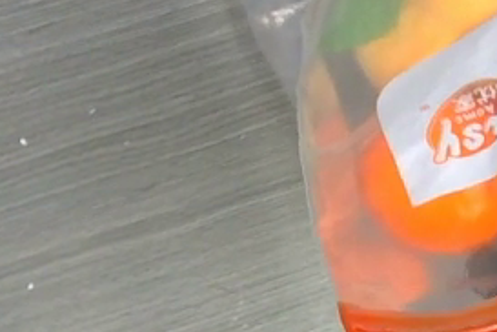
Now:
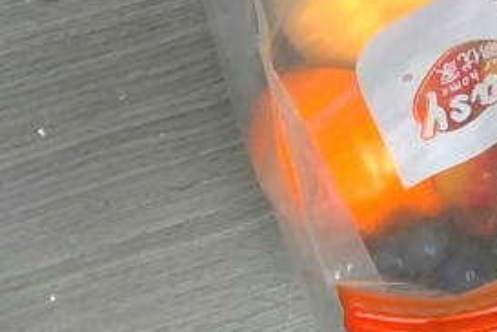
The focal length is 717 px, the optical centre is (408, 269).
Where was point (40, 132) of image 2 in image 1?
[22, 141]
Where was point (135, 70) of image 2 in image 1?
[104, 88]
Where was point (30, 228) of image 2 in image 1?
[11, 225]
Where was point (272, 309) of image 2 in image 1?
[224, 296]
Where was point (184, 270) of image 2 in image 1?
[146, 261]
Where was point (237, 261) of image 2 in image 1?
[193, 253]
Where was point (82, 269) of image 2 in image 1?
[57, 260]
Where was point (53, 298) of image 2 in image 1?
[31, 286]
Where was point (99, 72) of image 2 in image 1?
[73, 90]
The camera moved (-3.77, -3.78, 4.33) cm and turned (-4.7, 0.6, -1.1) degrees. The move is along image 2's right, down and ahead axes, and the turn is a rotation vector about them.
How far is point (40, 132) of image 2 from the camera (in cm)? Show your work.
Match in image 1: (22, 141)
Lens distortion: small
Without the rotation = (22, 141) rotated by (4.7, -0.6, 1.1) degrees = (8, 71)
Parallax in y = 71 - 132 = -61 px
Pixels from centre = 71 - 269 = -198 px
Depth = (focal length · move down - pixels from centre · move ahead) / parallax = (717 · (-3.78) - (-198) · 4.33) / (-61) = (-2710.26 - (-857.34)) / (-61) = -1852.92 / (-61) = 30.4 cm
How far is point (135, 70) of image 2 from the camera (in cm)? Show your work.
Match in image 1: (104, 88)
Lens distortion: small
Without the rotation = (104, 88) rotated by (4.7, -0.6, 1.1) degrees = (92, 17)
Parallax in y = 17 - 70 = -53 px
Pixels from centre = 17 - 269 = -252 px
Depth = (focal length · move down - pixels from centre · move ahead) / parallax = (717 · (-3.78) - (-252) · 4.33) / (-53) = (-2710.26 - (-1091.16)) / (-53) = -1619.1 / (-53) = 30.5 cm
